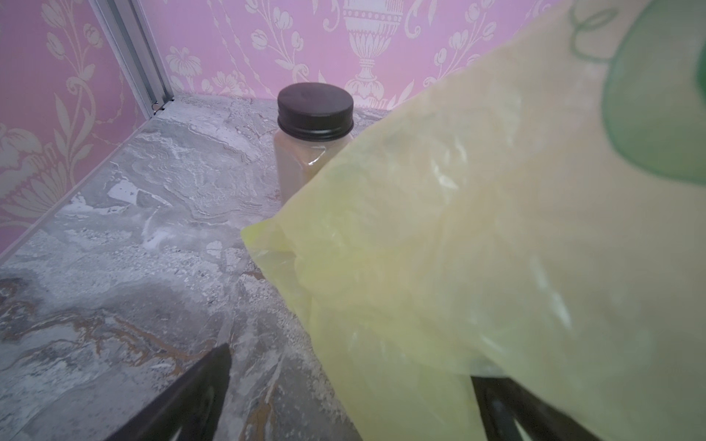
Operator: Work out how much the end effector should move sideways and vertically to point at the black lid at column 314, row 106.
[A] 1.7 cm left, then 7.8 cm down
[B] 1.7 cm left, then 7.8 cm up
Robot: [B]
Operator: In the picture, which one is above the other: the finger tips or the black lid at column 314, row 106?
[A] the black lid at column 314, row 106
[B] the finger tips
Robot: [A]
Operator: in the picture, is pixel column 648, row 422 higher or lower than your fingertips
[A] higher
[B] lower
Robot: [B]
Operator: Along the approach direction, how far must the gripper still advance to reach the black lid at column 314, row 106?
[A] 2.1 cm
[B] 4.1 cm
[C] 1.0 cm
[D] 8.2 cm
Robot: [D]
